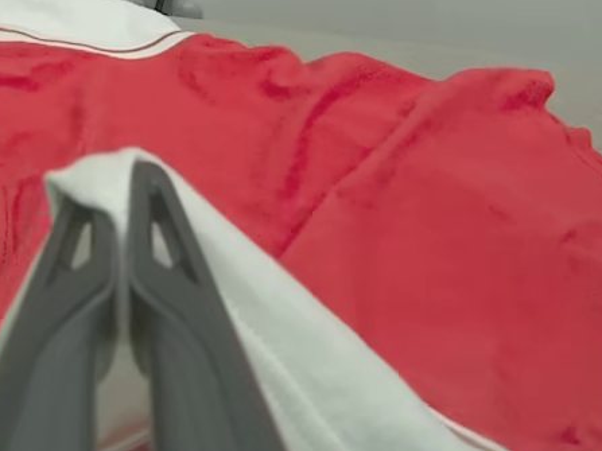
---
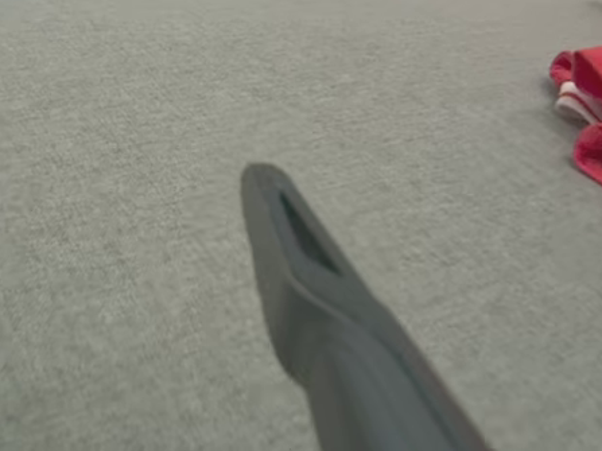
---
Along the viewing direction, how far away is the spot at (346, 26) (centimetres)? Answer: Approx. 30 centimetres.
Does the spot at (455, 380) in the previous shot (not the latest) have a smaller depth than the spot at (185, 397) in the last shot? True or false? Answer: False.
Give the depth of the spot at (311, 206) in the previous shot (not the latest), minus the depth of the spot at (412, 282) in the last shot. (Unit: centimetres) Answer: 15 centimetres.
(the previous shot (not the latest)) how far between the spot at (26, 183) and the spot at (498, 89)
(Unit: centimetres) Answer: Approx. 33 centimetres.
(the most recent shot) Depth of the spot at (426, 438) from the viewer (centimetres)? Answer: Approx. 7 centimetres.
